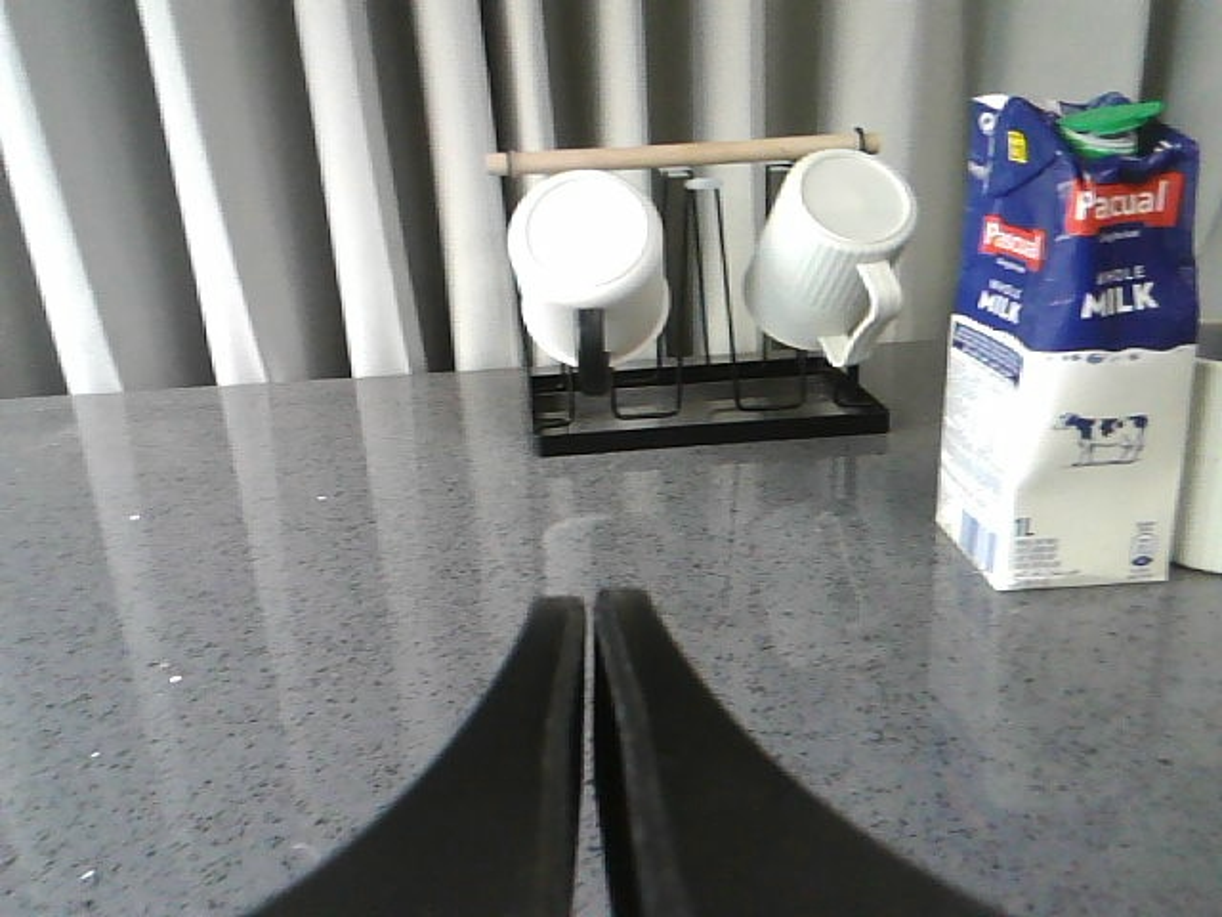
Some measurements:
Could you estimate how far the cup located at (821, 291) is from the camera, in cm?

54

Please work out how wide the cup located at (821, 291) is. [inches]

3

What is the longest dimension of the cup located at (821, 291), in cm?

12

